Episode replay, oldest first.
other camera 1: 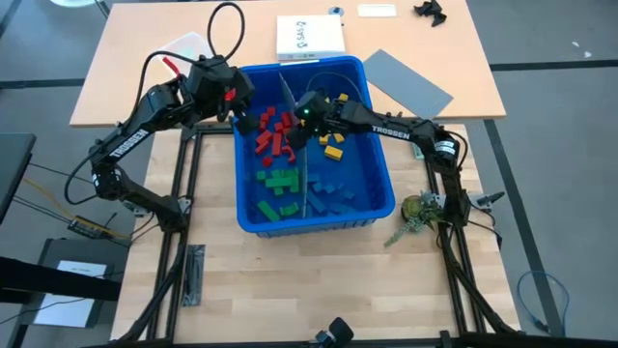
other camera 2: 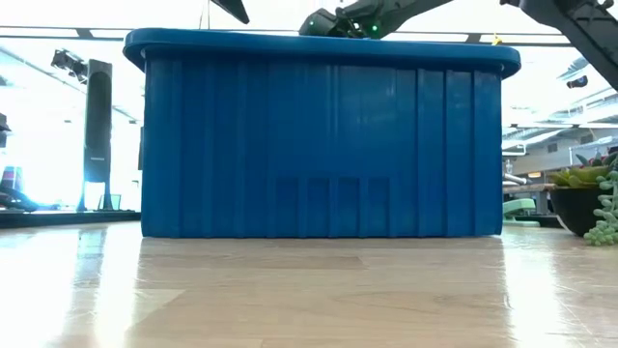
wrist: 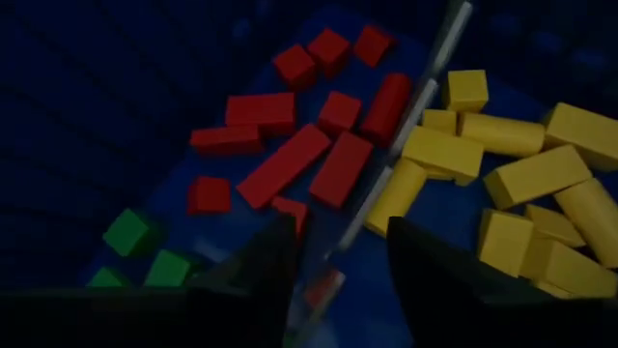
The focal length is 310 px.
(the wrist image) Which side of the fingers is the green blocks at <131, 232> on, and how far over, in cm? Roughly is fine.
left by 16

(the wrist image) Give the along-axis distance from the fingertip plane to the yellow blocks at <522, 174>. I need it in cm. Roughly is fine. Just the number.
12

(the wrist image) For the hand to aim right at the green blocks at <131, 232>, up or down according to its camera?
down

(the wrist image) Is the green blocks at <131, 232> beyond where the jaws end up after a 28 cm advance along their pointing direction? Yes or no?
no

